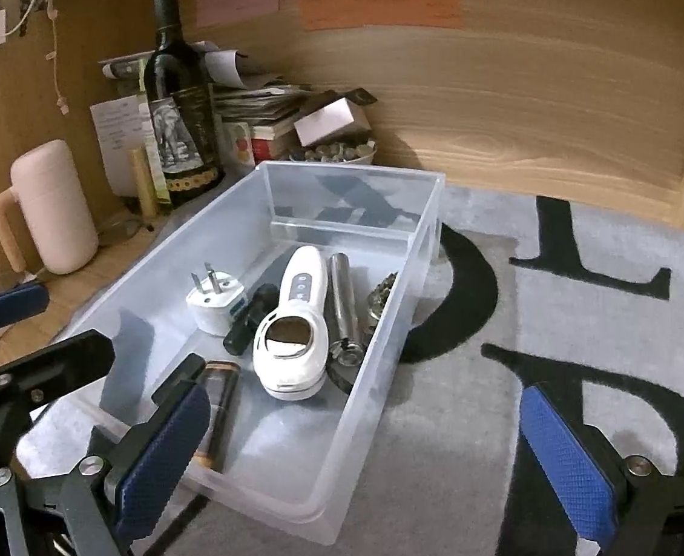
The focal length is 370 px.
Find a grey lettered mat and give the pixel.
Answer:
(494, 426)

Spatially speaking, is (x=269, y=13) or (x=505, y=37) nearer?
(x=505, y=37)

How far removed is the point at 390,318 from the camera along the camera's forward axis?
0.158 metres

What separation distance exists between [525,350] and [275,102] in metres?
0.366

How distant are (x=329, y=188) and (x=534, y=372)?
0.712 feet

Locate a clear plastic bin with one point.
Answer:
(373, 401)

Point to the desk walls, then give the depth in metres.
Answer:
(525,82), 0.364 metres

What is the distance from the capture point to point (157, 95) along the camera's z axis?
334 millimetres

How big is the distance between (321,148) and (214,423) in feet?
1.100

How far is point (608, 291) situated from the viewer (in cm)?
26.0

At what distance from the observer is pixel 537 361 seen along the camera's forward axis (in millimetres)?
215

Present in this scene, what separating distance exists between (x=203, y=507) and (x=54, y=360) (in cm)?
10.7

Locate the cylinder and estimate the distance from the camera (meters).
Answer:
[343,298], 0.255 meters

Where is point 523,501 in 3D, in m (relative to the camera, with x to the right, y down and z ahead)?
(0.087, 0.109, 0.143)

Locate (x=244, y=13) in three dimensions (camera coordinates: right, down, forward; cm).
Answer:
(-14.6, -38.0, 42.8)

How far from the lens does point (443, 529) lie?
140 millimetres

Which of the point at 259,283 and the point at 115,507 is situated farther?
the point at 259,283

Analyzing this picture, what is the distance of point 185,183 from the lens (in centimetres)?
38.7

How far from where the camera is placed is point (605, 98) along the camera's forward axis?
1.077ft

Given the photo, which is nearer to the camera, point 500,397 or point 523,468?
point 523,468

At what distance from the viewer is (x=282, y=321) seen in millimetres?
210
